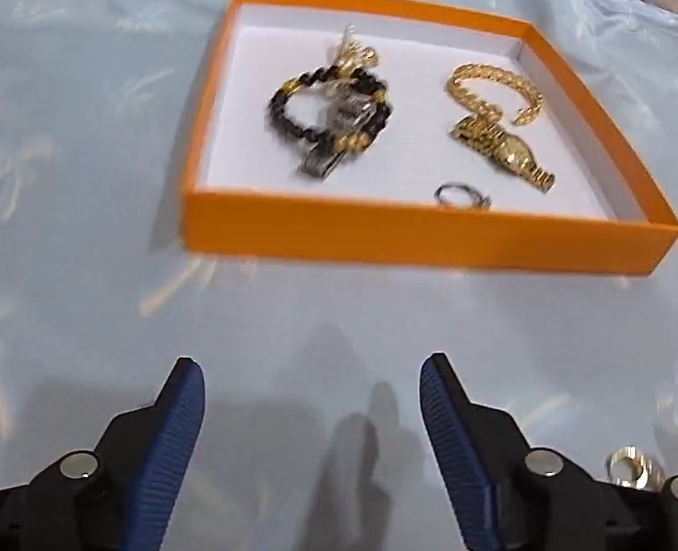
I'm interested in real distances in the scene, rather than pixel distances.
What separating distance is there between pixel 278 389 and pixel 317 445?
21mm

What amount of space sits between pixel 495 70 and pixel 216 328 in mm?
247

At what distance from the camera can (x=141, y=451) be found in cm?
7.9

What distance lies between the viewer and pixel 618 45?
13.81 inches

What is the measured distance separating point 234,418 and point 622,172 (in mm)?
216

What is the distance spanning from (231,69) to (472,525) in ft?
0.846

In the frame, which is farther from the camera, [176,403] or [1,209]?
[1,209]

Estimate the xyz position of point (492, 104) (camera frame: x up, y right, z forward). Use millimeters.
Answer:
(101, 94, 284)

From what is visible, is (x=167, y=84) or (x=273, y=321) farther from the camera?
(x=167, y=84)

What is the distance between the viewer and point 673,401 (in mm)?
166

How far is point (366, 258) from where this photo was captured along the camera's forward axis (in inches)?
7.24

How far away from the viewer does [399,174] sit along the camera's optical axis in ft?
0.749

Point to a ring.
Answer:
(459,193)

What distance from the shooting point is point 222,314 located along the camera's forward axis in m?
0.164

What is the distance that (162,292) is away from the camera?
16.5 centimetres

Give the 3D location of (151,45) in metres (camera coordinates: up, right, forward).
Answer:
(0.140, -0.115, 0.274)

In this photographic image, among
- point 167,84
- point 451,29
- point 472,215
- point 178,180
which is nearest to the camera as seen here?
point 472,215

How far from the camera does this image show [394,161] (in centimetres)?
23.4
